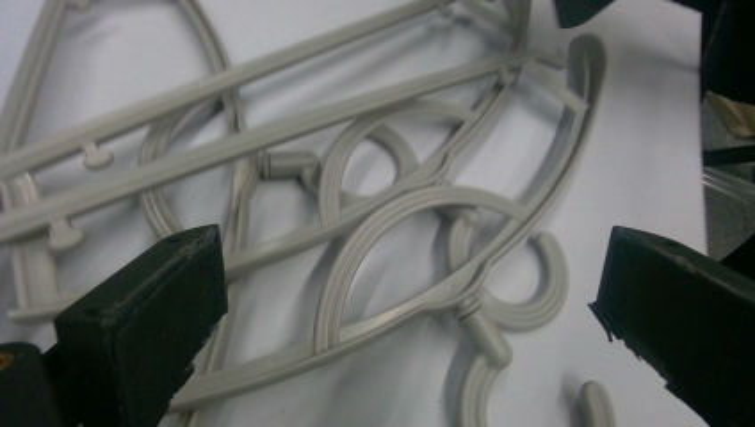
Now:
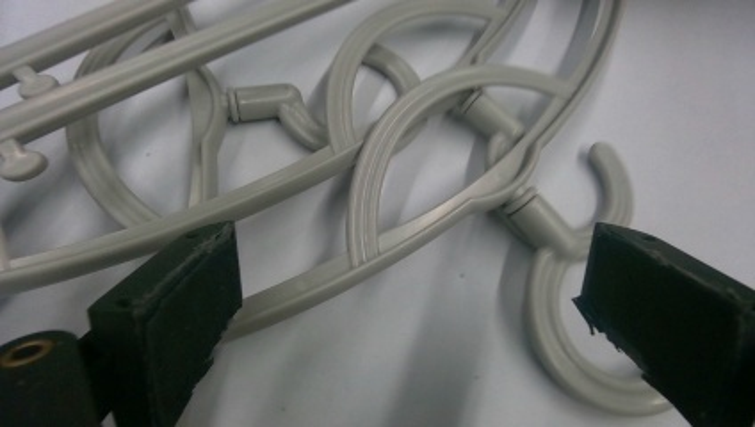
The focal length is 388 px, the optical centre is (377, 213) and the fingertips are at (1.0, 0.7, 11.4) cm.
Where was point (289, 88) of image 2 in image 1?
[311, 155]
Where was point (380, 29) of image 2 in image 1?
[376, 123]
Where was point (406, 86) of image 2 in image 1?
[399, 159]
